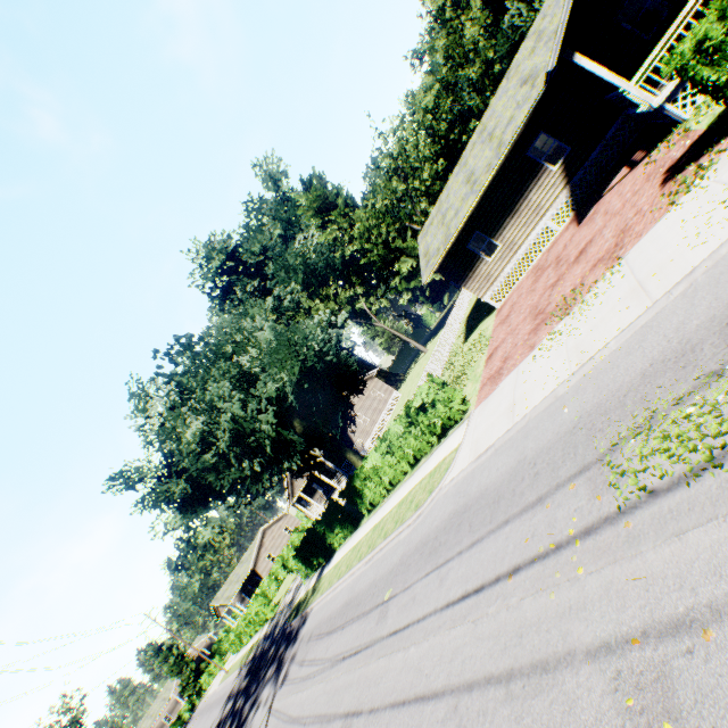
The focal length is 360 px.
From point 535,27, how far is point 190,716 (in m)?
89.6

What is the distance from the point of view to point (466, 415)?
1409 cm

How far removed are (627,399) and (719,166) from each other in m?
6.04

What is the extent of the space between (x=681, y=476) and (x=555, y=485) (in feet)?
7.72

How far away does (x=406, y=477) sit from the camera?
1775cm

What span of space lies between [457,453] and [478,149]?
16.9 m

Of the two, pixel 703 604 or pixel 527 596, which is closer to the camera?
pixel 703 604

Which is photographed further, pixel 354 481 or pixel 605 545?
pixel 354 481

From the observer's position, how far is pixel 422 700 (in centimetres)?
650

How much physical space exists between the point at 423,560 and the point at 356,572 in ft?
23.9

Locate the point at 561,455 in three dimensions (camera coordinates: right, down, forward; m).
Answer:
(3.77, 1.75, 6.96)

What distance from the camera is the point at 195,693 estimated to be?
5906cm

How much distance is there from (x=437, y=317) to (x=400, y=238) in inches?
1341

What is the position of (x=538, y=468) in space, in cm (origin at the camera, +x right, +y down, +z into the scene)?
(356, 212, 743)

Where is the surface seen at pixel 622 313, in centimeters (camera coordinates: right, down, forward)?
(560, -110, 788)

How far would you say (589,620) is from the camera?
14.5ft

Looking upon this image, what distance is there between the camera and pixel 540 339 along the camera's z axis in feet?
38.6

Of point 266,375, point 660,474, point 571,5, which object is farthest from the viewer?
point 266,375

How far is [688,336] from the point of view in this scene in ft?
18.7

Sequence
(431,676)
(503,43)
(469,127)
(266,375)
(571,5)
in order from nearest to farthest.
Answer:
(431,676) → (571,5) → (266,375) → (503,43) → (469,127)

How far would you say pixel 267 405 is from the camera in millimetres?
17969

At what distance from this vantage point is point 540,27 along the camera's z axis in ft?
57.0
